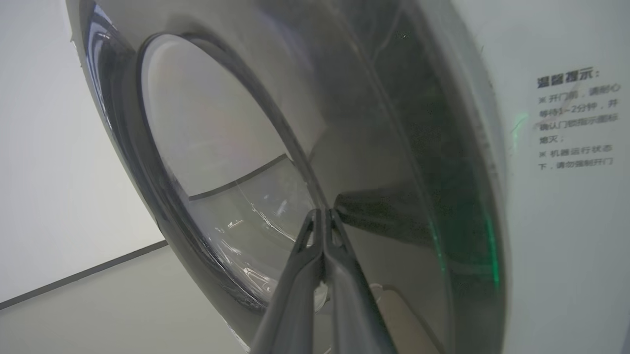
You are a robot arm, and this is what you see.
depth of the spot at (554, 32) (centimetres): 7.6
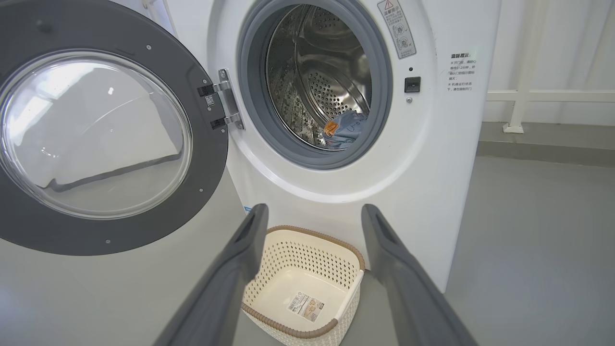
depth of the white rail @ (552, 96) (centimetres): 77.5
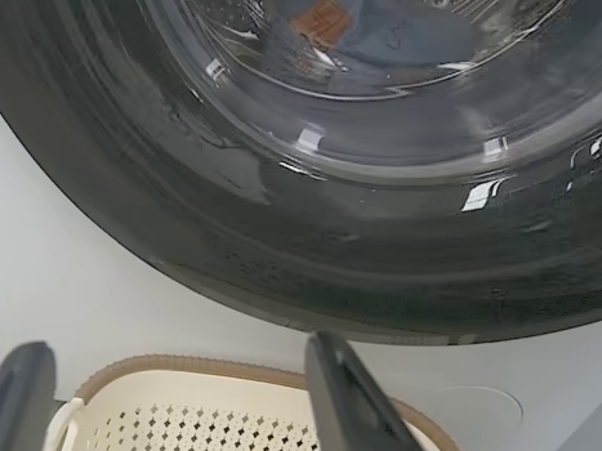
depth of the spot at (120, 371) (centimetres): 45.6
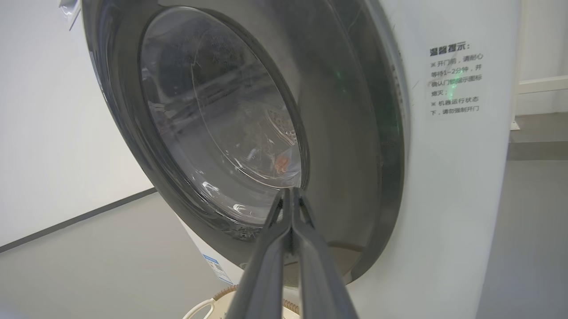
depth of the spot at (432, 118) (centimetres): 13.5
